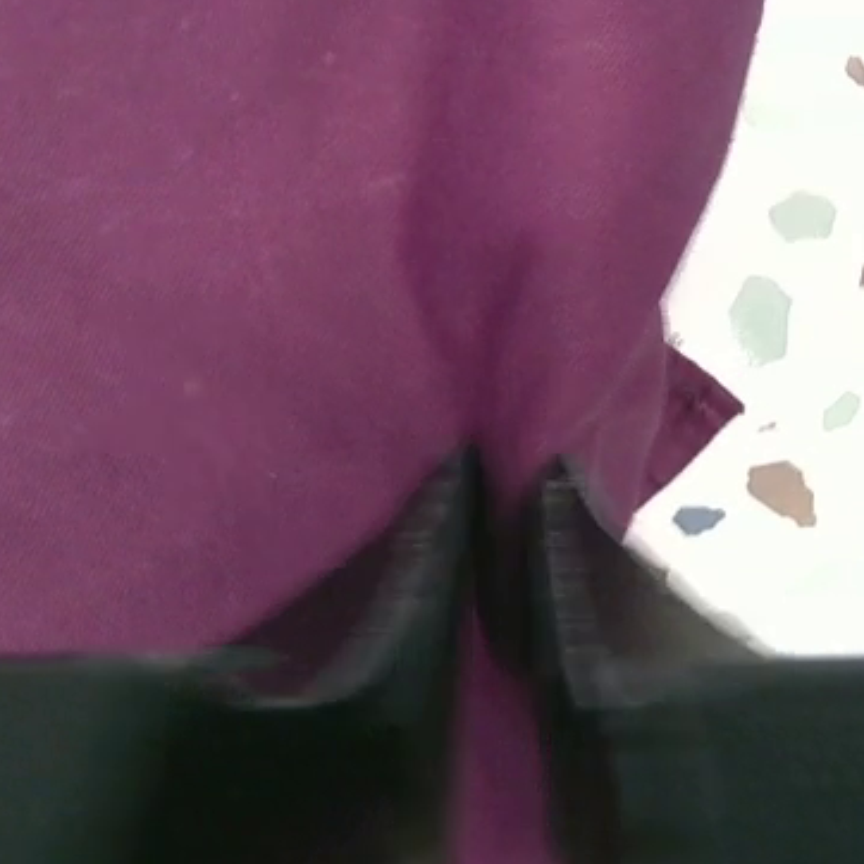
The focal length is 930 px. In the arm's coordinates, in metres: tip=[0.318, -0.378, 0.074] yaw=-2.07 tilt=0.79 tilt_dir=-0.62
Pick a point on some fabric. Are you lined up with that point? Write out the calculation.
Fabric: pixel (263, 87)
Where the gripper would land if it went straight down: (491, 405)
Gap right in the image ≈ -0.047 m
Gap up in the image ≈ 0.067 m
Image right, in the arm's axes = (cos(yaw), sin(yaw)) = (cos(-2.07), sin(-2.07)) = (-0.479, -0.878)
Image up, in the arm's axes = (-sin(yaw), cos(yaw)) = (0.878, -0.479)
Move = gap right × image right + gap up × image up = -0.047 × (-0.479, -0.878) + 0.067 × (0.878, -0.479) = (0.081, 0.009) m
Goal = tip + move = (0.318, -0.378) + (0.081, 0.009) = (0.399, -0.369) m
Length of the move = √(0.081² + 0.009²) = 0.081 m
Lined up (within 0.02 m)? 0.081 ≥ 0.02, so no
